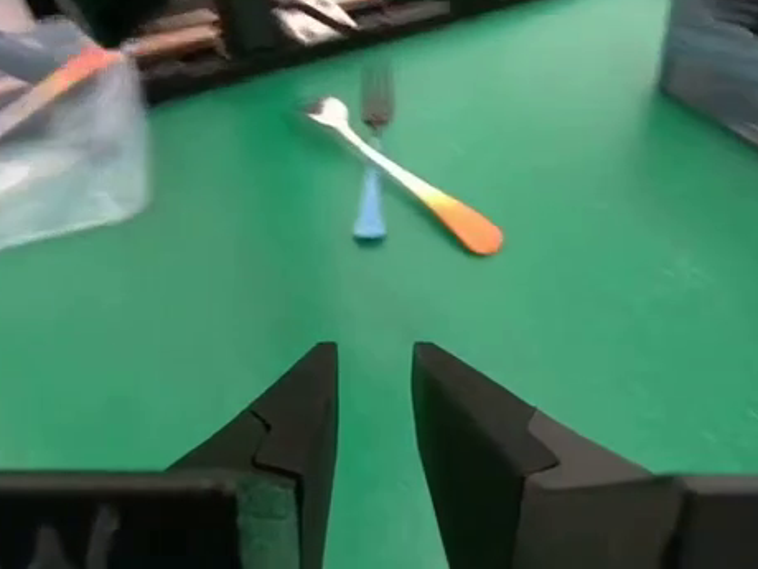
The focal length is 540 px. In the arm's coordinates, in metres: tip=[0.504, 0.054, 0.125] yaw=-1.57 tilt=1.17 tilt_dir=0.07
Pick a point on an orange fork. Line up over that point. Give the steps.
Orange fork: at (425, 192)
Where the gripper would land: (410, 564)
Error right in the image ~ 0.031 m
Error up in the image ~ 0.200 m
Image right, in the arm's axes = (cos(yaw), sin(yaw)) = (cos(-1.57), sin(-1.57)) = (0.001, -1.000)
Image up, in the arm's axes = (-sin(yaw), cos(yaw)) = (1.000, 0.001)
Move = error right * image right + error up * image up = 0.031 * (0.001, -1.000) + 0.200 * (1.000, 0.001) = (0.200, -0.031) m
Goal = tip + move = (0.504, 0.054) + (0.200, -0.031) = (0.704, 0.023) m
Length of the move = sqrt(0.200**2 + (-0.031)**2) = 0.202 m
Lined up before the move (within 0.02 m)? 0.202 >= 0.02, so no
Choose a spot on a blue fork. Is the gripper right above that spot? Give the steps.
Blue fork: at (366, 206)
Where the gripper would land: (410, 564)
Error right in the image ~ -0.005 m
Error up in the image ~ 0.197 m
Image right, in the arm's axes = (cos(yaw), sin(yaw)) = (cos(-1.57), sin(-1.57)) = (0.001, -1.000)
Image up, in the arm's axes = (-sin(yaw), cos(yaw)) = (1.000, 0.001)
Move = error right * image right + error up * image up = -0.005 * (0.001, -1.000) + 0.197 * (1.000, 0.001) = (0.197, 0.005) m
Goal = tip + move = (0.504, 0.054) + (0.197, 0.005) = (0.701, 0.059) m
Length of the move = sqrt(0.197**2 + 0.005**2) = 0.197 m
Lined up (within 0.02 m)? 0.197 >= 0.02, so no
